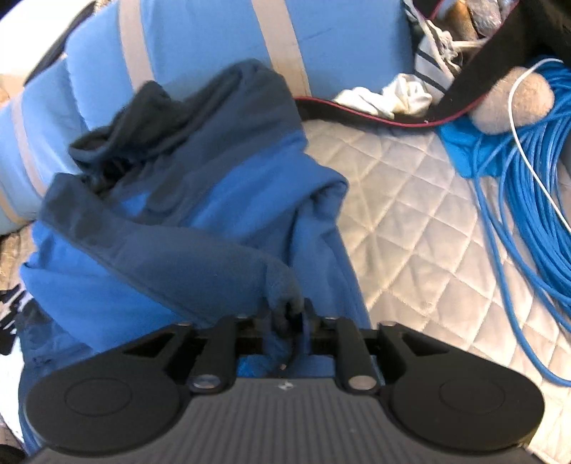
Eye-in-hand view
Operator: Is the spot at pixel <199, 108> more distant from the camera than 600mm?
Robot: No.
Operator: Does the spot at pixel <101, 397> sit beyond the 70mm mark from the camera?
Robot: No.
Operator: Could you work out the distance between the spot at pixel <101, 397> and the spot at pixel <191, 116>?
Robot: roughly 352mm
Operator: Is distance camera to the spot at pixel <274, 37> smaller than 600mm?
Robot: Yes.
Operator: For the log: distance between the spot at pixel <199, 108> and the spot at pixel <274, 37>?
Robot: About 142mm, straight-line.
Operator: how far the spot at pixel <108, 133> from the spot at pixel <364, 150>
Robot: Close to 368mm.
